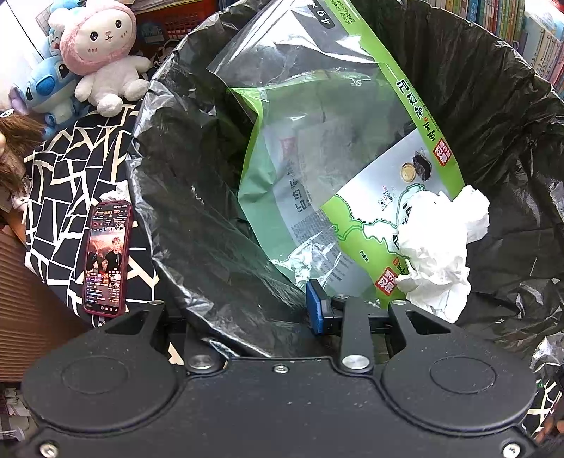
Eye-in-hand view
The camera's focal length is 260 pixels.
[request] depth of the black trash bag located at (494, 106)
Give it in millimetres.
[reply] I'd estimate 157 mm.
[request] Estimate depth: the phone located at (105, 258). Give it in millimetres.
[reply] It's 309 mm away.
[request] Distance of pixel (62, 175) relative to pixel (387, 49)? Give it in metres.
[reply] Approximately 0.558 m.
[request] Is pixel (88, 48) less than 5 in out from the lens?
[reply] no
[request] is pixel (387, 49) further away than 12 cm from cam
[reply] yes
